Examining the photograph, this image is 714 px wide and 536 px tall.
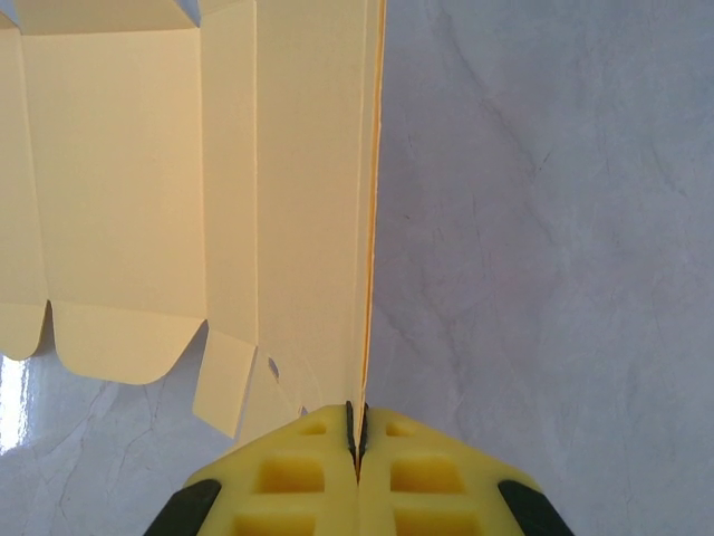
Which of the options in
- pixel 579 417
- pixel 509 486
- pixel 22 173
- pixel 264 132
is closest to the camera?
pixel 509 486

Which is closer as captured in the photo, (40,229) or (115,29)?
(115,29)

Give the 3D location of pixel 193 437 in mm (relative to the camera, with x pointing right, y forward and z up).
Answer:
(-99, 272, -104)

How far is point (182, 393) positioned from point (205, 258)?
109 millimetres

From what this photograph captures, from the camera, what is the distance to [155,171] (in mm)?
210

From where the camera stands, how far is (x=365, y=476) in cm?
6.4

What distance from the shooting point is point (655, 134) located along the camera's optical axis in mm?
374

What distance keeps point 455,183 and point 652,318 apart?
7.94 inches

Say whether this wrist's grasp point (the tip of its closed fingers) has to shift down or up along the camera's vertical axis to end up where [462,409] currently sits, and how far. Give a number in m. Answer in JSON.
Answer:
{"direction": "down", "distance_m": 0.065}

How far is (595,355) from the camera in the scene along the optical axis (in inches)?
13.49

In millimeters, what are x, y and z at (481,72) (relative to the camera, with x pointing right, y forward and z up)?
(101, 340, 154)

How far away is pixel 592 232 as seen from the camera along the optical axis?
0.35 metres

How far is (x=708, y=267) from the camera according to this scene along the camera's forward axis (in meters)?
0.38

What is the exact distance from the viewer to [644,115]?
373mm

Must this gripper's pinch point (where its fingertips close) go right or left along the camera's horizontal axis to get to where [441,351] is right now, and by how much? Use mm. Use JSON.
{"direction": "right", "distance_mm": 63}

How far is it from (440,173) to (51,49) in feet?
0.80

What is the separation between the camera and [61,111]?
0.21 m

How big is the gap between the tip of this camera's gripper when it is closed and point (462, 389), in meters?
0.24

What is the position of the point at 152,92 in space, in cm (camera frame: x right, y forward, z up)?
(-9.4, 20.4, 8.3)

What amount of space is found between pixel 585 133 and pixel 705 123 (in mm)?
128

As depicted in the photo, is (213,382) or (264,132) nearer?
(264,132)

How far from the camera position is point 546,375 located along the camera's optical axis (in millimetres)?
331

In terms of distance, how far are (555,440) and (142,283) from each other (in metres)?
0.31

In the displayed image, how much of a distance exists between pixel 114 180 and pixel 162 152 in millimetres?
30

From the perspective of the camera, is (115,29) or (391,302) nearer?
(115,29)

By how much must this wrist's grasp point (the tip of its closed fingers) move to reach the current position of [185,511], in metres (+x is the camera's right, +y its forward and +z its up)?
(-0.023, -0.036, 0.004)

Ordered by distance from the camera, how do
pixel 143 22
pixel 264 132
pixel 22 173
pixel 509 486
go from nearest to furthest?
pixel 509 486 → pixel 264 132 → pixel 143 22 → pixel 22 173
